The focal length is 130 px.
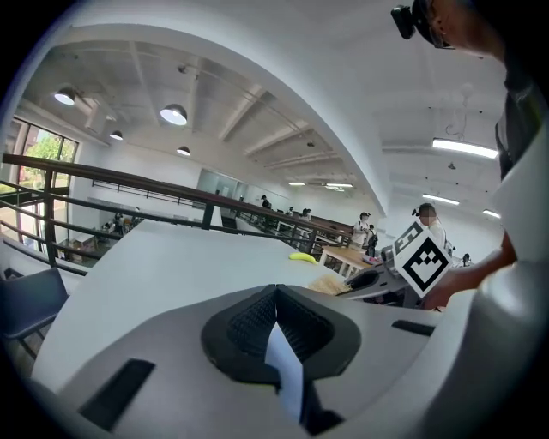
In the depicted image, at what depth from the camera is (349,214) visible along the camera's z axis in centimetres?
510.7

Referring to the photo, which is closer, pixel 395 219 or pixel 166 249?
pixel 166 249

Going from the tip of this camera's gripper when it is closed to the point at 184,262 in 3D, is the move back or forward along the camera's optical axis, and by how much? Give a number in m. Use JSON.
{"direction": "forward", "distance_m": 0.264}

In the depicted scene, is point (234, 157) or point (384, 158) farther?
point (234, 157)

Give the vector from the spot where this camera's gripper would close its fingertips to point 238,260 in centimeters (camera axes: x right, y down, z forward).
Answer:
(-16.5, 11.6, 42.7)

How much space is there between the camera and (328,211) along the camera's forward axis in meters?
5.667

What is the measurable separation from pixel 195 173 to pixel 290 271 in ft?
21.524

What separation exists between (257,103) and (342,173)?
162.34 inches

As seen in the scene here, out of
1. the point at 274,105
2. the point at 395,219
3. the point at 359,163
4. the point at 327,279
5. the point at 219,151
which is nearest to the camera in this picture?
the point at 327,279

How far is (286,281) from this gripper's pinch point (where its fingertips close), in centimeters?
40.3

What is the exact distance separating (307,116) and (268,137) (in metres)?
3.917

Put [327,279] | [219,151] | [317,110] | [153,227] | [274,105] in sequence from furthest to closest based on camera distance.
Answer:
[219,151]
[274,105]
[317,110]
[153,227]
[327,279]

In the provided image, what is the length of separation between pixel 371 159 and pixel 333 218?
3455 millimetres

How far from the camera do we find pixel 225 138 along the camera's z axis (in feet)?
17.005

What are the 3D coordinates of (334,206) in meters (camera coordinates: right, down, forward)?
(2.707, -0.684, 5.548)

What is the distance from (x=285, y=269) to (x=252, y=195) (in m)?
5.772

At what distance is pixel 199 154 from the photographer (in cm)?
505.0

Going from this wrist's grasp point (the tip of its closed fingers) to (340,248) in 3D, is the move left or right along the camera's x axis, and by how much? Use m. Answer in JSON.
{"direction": "right", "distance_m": 0.995}

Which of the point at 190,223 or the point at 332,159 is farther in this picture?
the point at 332,159

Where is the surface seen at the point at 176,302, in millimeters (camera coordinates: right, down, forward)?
(-214, 177, 215)

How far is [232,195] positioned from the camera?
250.09 inches

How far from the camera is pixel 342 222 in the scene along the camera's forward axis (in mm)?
5228

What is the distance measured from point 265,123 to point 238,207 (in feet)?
13.896

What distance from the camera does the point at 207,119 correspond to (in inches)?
150.38

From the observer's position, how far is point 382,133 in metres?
2.250

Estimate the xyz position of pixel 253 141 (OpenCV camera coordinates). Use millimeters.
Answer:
(-906, -3492, 5066)

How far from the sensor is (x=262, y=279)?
446 mm
